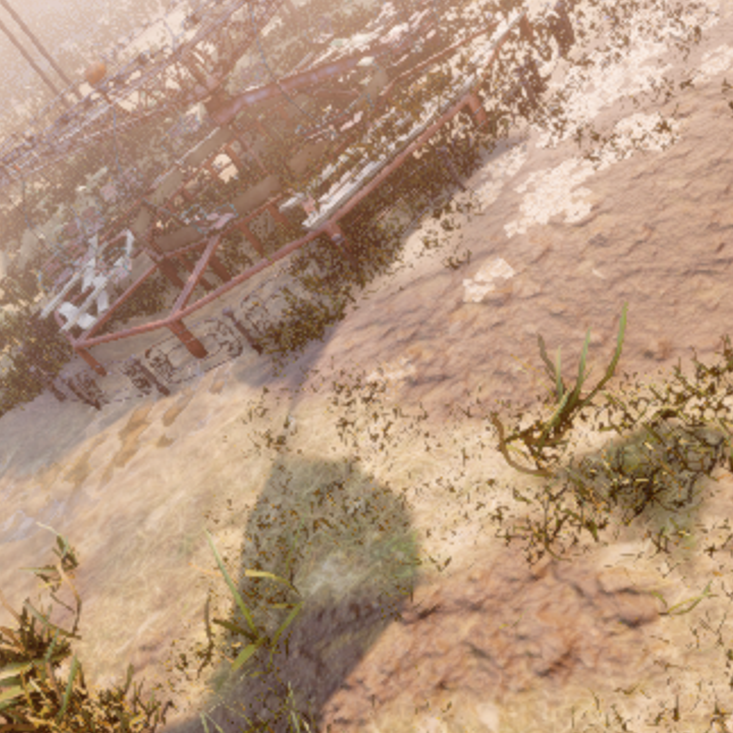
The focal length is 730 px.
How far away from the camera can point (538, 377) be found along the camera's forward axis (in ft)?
24.8

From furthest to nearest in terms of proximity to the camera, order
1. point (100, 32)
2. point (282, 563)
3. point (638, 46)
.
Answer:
1. point (100, 32)
2. point (638, 46)
3. point (282, 563)

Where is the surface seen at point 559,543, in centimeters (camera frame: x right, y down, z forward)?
(156, 148, 607)

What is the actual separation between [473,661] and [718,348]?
3611mm

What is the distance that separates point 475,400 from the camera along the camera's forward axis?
774cm

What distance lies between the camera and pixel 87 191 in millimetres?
26959

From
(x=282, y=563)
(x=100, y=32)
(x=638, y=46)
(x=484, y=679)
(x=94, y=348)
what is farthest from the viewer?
(x=100, y=32)

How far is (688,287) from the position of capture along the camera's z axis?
7581 millimetres

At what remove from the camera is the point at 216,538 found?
8.21 metres

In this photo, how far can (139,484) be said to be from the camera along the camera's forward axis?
33.4 ft

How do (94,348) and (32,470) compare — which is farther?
(94,348)

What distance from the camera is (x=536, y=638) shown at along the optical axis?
5341mm

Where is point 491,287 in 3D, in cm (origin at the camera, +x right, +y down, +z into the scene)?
(145, -92, 884)

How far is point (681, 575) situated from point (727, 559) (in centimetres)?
32

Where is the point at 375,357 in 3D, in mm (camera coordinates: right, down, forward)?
(76, -92, 9217)

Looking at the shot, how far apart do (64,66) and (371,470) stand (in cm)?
4545

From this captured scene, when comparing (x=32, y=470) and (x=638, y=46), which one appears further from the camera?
(x=32, y=470)

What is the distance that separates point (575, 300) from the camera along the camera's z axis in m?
8.03

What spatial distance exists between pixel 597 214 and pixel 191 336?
6.80 m

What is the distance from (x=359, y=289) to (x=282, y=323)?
51.5 inches

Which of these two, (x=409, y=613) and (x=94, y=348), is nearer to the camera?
(x=409, y=613)

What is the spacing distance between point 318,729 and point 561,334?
455cm

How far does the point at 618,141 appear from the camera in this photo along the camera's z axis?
9673 millimetres
